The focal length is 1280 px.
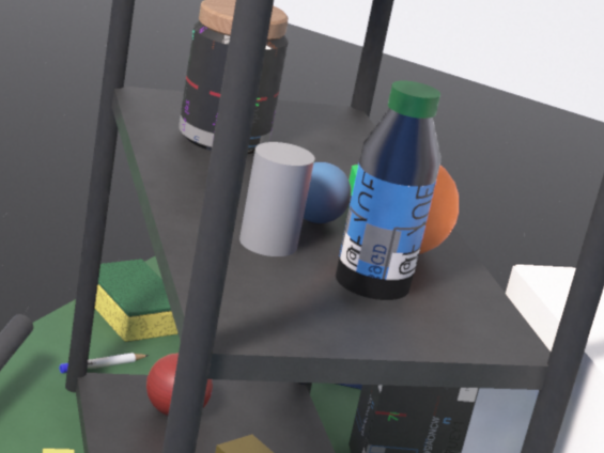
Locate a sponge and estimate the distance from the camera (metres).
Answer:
(134,300), 1.318 metres

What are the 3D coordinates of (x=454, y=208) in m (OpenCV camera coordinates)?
(0.102, -0.012, 0.857)

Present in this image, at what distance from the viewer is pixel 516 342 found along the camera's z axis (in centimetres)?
79.1

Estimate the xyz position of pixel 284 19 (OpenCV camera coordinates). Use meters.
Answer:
(-0.013, -0.157, 0.970)

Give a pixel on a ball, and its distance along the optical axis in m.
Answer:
[327, 193], 0.876 m

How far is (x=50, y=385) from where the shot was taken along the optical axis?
3.974 feet

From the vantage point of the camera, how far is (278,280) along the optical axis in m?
0.809

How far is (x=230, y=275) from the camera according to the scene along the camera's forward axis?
0.803 metres

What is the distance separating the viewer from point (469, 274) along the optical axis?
871 mm

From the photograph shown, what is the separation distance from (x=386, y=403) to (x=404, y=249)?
35.6 centimetres

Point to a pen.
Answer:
[108,361]

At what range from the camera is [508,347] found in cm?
78.2

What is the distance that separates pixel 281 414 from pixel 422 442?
14.2 centimetres

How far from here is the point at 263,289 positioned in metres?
0.794

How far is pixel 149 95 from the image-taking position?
1.085m

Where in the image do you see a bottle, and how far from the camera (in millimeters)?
(391, 196), 781 millimeters
